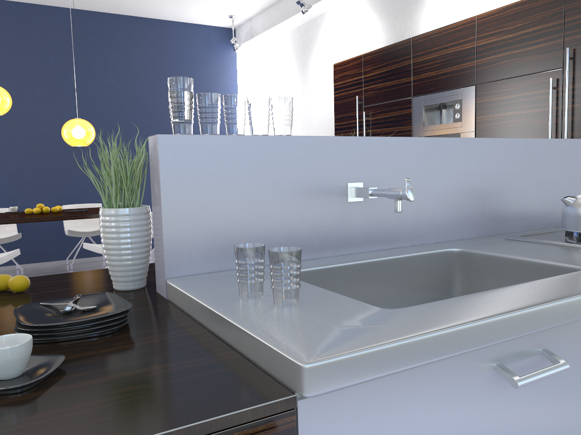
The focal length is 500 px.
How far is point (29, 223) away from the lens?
22.6 feet

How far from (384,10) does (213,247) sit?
487cm

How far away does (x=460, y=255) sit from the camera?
1752 mm

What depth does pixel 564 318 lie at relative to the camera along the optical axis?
106 cm

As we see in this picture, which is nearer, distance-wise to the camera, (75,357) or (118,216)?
(75,357)

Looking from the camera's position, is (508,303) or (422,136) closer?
(508,303)

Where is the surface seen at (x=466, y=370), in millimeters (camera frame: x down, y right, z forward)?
(292, 334, 958)

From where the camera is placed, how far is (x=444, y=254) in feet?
5.74

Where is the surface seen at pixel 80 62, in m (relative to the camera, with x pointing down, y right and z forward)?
(-2.19, -2.95, 7.06)

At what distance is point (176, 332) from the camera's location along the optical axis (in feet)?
3.55

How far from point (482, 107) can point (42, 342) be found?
166 inches

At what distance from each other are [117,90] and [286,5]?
273 cm

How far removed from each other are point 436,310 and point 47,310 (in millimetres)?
850

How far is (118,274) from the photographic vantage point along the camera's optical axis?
1468 mm

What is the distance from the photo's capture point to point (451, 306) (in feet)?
3.37

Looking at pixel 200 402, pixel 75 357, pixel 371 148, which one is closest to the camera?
pixel 200 402

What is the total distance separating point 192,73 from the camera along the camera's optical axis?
7867 mm

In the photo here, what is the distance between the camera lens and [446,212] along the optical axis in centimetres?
189

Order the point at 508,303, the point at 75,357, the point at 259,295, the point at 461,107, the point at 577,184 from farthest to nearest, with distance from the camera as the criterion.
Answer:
the point at 461,107 > the point at 577,184 > the point at 259,295 > the point at 508,303 > the point at 75,357

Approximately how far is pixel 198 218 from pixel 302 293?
409 millimetres

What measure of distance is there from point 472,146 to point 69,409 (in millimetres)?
1669

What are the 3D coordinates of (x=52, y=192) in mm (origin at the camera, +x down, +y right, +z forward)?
(-351, -3311, 6999)

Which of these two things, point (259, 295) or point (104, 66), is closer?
point (259, 295)
